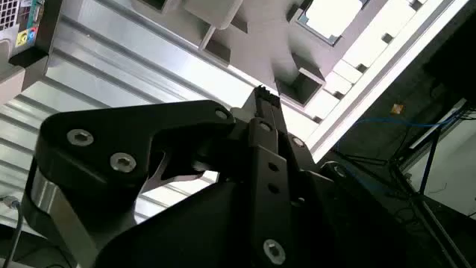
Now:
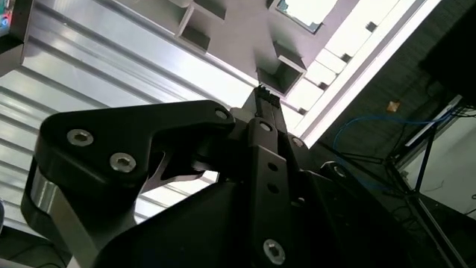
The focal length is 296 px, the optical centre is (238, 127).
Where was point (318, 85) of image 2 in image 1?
[334, 94]
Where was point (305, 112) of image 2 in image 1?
[320, 120]
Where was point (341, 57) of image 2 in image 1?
[357, 68]
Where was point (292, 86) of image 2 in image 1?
[311, 97]
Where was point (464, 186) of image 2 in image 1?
[467, 188]
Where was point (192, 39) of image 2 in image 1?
[215, 51]
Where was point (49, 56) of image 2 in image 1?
[71, 66]
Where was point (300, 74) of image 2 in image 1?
[319, 85]
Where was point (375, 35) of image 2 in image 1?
[391, 46]
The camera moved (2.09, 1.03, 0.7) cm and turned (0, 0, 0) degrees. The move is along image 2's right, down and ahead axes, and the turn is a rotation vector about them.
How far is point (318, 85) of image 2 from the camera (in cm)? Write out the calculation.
Match in image 1: (334, 94)
Lens distortion: small
With the camera's turn undone = (334, 94) rotated by (0, 0, 0) degrees = (334, 94)
Parallax in x = 334 - 318 = 16 px
Pixels from centre = 334 - 238 = 96 px
Depth = (focal length * move right - pixels from centre * move ahead) / parallax = (296 * 2.09 - 96 * 0.7) / 16 = (618.64 - 67.2) / 16 = 551.44 / 16 = 34.5 cm
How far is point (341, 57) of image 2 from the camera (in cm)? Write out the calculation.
Match in image 1: (357, 68)
Lens distortion: small
With the camera's turn undone = (357, 68) rotated by (0, 0, 0) degrees = (357, 68)
Parallax in x = 357 - 341 = 16 px
Pixels from centre = 357 - 238 = 119 px
Depth = (focal length * move right - pixels from centre * move ahead) / parallax = (296 * 2.09 - 119 * 0.7) / 16 = (618.64 - 83.3) / 16 = 535.34 / 16 = 33.5 cm
